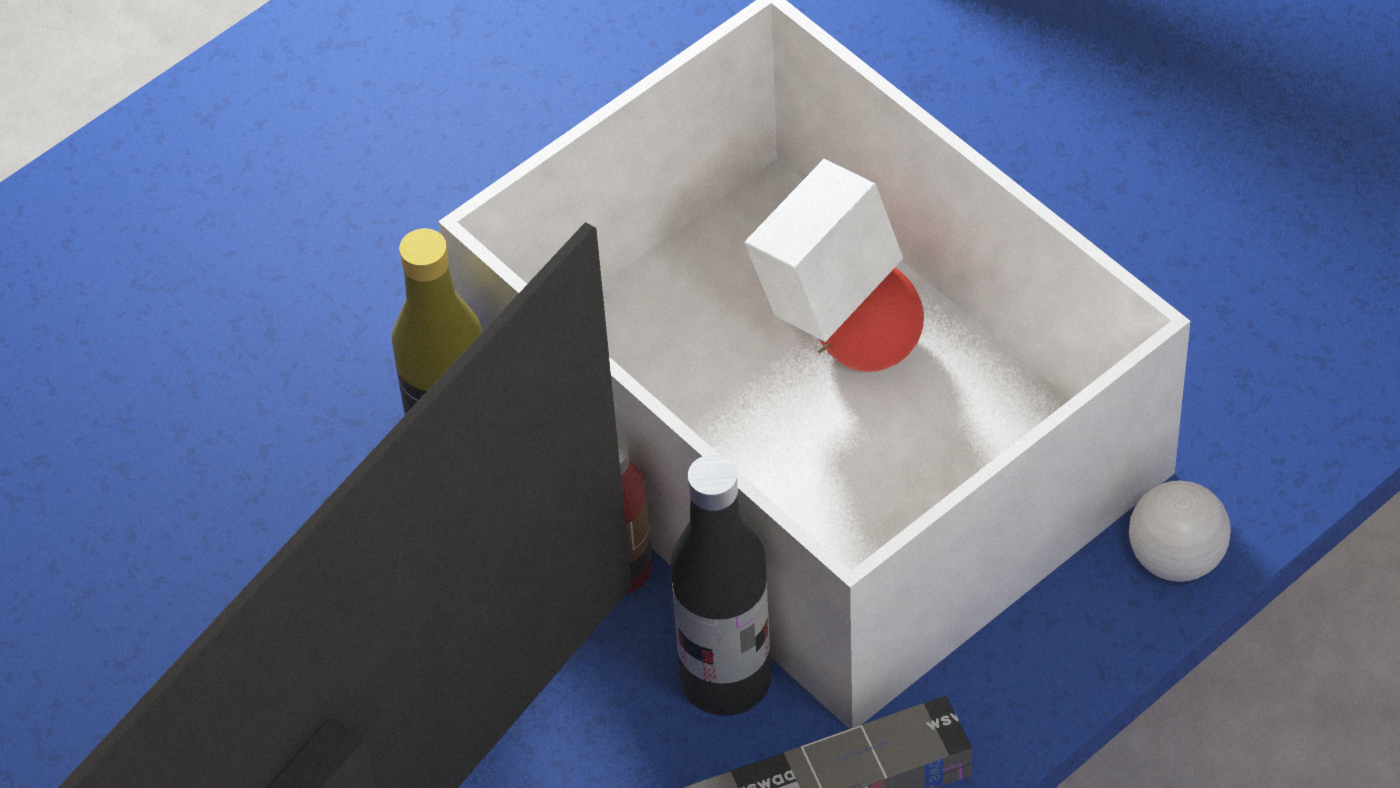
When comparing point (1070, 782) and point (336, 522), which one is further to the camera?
point (1070, 782)

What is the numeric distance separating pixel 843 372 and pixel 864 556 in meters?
0.155

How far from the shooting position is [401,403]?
2646 mm

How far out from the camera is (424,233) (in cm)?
243.8

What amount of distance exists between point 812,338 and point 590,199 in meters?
0.186

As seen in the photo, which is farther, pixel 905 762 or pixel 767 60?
pixel 767 60

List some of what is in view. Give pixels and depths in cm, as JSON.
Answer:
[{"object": "box", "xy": [824, 249], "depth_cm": 252.1}, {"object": "bottle", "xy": [720, 597], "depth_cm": 237.2}]

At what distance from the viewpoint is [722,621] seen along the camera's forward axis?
7.851 ft

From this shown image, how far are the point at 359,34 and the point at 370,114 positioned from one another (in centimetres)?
8.0

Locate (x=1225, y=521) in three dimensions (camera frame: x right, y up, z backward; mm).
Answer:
(346, -84, -2499)

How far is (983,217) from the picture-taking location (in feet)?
8.420

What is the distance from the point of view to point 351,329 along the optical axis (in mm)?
2686

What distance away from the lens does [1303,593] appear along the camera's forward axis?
326.3 cm

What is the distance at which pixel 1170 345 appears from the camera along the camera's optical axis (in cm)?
244.9

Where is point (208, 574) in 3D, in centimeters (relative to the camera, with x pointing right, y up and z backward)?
(-33.2, -12.2, -256.7)

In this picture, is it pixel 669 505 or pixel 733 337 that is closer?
pixel 669 505

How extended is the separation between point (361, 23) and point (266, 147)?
0.136m

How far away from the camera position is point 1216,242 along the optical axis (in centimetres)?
270.1
